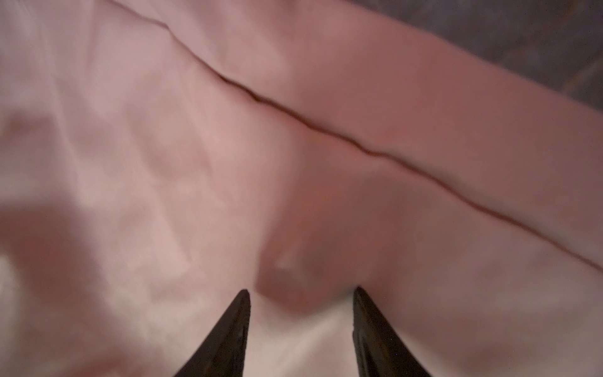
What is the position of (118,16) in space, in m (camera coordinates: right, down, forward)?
(-0.092, -0.080, 0.109)

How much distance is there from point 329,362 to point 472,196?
9.6cm

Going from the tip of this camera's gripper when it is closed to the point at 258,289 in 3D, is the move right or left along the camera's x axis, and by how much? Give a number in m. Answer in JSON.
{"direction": "left", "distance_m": 0.019}

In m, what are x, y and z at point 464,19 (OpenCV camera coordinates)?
(0.061, -0.056, 0.077)

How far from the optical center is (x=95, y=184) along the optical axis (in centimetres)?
12.0

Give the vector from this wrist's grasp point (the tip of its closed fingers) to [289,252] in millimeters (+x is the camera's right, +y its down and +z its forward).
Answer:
(-3, -19, 9)

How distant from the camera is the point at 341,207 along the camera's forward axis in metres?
0.095

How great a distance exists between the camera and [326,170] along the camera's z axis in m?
0.095

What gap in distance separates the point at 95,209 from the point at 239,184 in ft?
0.292

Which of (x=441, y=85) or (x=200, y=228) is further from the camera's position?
(x=200, y=228)

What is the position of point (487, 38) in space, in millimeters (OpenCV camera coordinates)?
(69, -49, 76)

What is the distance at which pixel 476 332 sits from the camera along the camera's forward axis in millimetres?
87

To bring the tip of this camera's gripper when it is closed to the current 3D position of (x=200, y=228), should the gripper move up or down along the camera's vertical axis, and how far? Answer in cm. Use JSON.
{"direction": "up", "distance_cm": 2.8}

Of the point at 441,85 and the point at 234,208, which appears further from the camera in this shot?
the point at 234,208

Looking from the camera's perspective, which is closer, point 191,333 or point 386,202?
point 386,202

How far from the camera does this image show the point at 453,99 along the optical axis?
81 millimetres

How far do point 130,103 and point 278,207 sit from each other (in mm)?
94

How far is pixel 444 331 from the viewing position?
0.296 ft

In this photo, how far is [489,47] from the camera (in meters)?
0.077

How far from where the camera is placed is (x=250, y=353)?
0.112 m

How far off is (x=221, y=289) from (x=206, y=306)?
14mm

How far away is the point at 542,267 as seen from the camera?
0.080m

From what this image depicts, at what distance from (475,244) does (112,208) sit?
17.8 cm

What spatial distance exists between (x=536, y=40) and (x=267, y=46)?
0.099 meters

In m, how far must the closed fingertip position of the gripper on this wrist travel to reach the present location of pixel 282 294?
0.014
